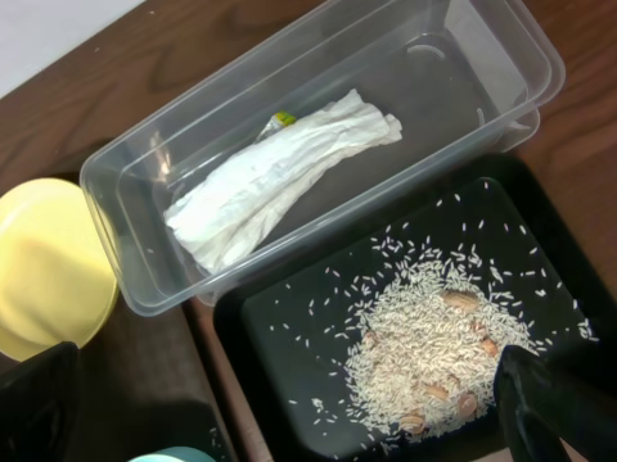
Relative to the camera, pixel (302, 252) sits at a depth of 35.8 centimeters.
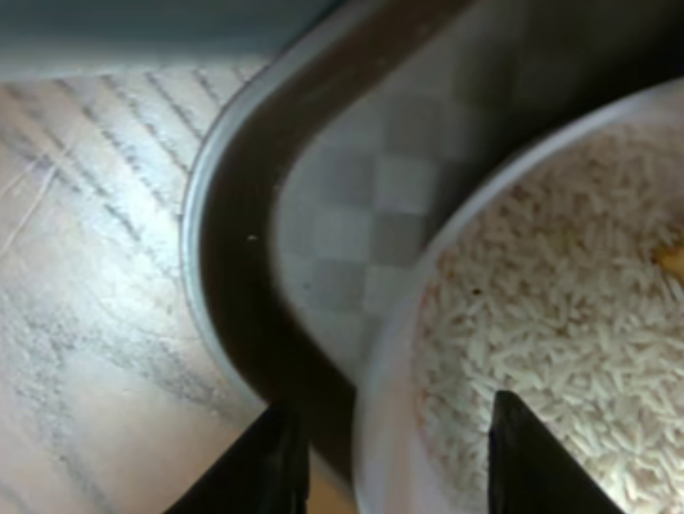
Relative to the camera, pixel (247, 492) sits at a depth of 7.2 centimeters.
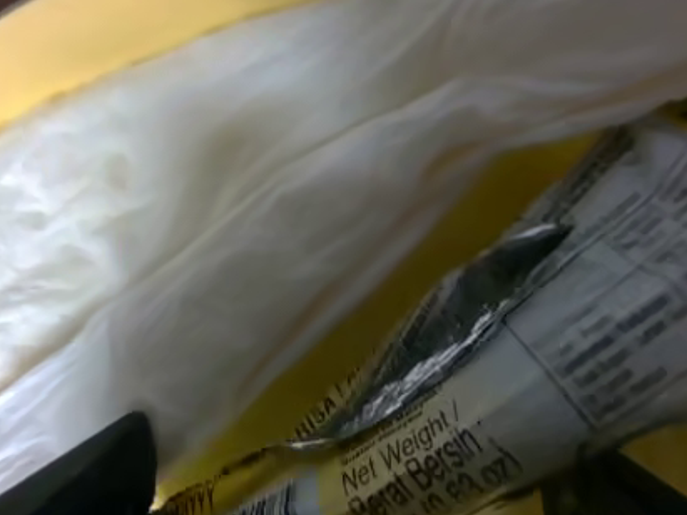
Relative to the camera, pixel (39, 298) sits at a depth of 10.7 centimeters.
